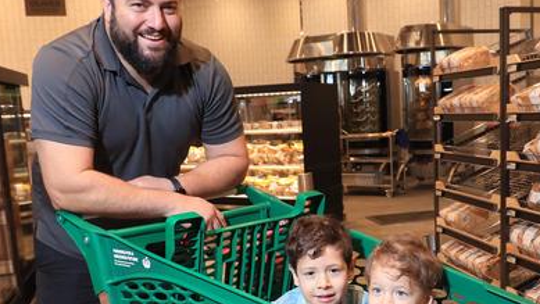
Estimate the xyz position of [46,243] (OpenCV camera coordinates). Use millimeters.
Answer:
(-671, 279, 1815)

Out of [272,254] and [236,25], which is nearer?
[272,254]

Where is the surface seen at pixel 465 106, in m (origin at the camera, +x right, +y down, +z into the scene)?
(1.30, -0.31, 3.76)

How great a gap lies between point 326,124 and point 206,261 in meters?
4.18

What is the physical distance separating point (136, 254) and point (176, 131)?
687 mm

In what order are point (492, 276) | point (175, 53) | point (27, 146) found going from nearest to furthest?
point (175, 53), point (492, 276), point (27, 146)

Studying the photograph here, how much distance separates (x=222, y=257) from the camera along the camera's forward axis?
135 centimetres

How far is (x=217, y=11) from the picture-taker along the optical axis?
39.7 ft

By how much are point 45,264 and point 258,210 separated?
720mm

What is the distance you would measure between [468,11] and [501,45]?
6142 mm

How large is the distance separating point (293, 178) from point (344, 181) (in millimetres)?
3114

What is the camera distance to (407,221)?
6.39 meters

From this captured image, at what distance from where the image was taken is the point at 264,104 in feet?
19.1

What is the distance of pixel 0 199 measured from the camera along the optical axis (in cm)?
365

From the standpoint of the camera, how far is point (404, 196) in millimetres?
8260

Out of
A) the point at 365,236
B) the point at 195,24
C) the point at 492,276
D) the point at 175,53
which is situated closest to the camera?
the point at 365,236

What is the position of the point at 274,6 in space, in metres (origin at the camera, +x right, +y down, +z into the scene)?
(0.11, -3.03, 12.30)

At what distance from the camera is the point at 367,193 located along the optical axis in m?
8.78

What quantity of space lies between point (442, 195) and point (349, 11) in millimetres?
5932

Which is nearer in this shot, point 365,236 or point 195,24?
point 365,236

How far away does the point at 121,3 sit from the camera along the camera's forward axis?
1.51 m

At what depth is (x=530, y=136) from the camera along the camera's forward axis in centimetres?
368

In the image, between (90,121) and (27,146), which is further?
(27,146)
